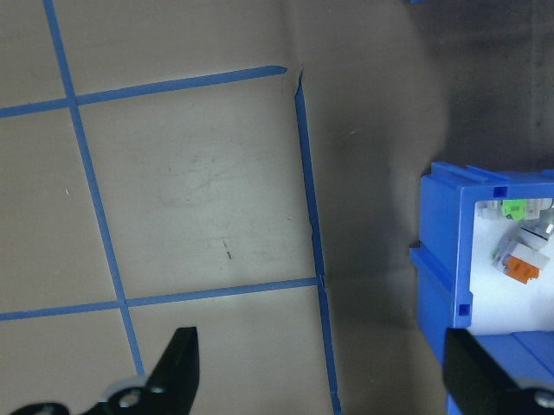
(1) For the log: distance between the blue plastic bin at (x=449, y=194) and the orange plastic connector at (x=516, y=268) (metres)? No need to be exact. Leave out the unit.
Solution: 0.12
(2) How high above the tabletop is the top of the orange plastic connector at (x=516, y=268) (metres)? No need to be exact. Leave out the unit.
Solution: 0.06
